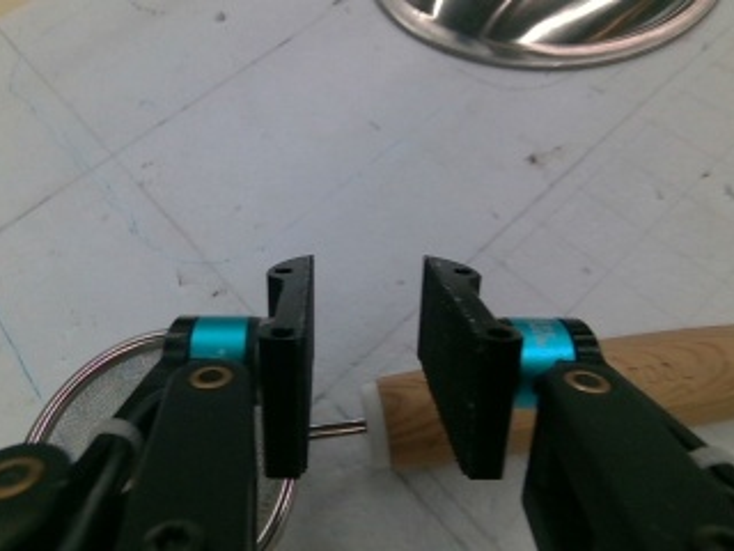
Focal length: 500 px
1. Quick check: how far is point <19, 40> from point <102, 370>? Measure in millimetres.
187 millimetres
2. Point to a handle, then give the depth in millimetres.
<684, 373>, 121 millimetres
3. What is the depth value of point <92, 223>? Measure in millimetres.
169 millimetres
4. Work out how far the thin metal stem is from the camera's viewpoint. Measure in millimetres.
132 millimetres
